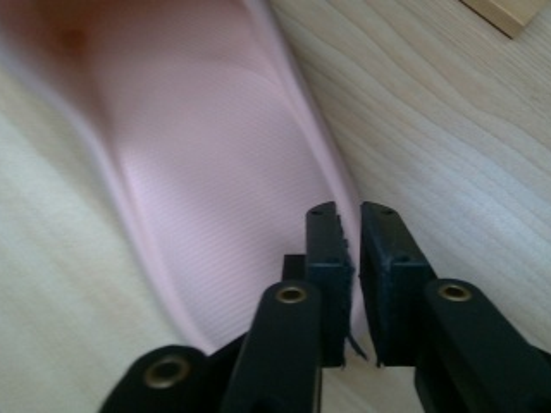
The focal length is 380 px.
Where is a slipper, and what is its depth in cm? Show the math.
Position in the image: (169, 80)
Edge pixels: (100, 172), (285, 45)
Size in pixels = sqrt((285 - 100)**2 + (172 - 45)**2) = 224 px
True size ~ 8.8 cm
Depth = focal length * true size / size in pixels = 380 * 8.8 / 224 = 14.9 cm
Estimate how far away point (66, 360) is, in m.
0.155
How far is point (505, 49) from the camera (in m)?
0.187
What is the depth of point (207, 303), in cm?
11.2
